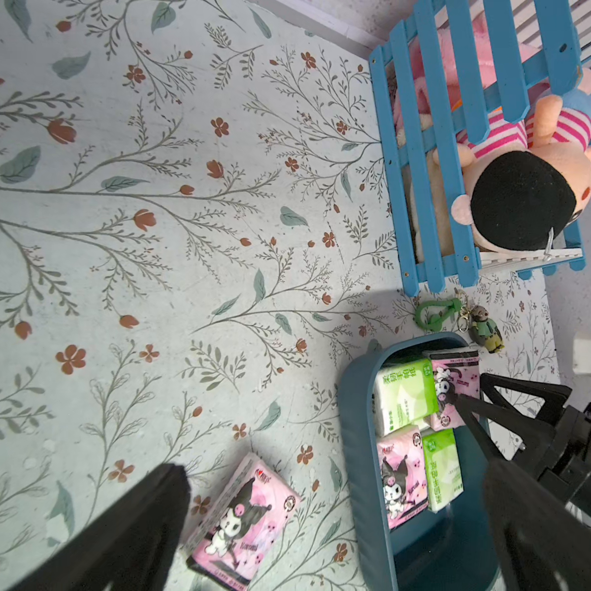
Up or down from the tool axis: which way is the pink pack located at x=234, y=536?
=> In the end effector's frame, the vertical direction toward the pink pack located at x=234, y=536 is down.
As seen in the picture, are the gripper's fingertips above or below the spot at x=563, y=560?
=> The gripper's fingertips appear above the spot at x=563, y=560 in the picture.
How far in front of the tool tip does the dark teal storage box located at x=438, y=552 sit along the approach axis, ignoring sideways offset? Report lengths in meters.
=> Still 0.144 meters.
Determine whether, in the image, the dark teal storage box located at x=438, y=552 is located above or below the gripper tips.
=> The dark teal storage box located at x=438, y=552 appears below the gripper tips in the image.
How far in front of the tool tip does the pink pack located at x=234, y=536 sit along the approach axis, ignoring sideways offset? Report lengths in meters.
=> Still 0.077 meters.
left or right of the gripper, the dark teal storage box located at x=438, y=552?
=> Right, judging by the image.
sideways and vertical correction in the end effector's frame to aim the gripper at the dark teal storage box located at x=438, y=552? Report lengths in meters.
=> Move the gripper 0.105 meters to the right and 0.322 meters down.
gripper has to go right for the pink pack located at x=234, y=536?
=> no
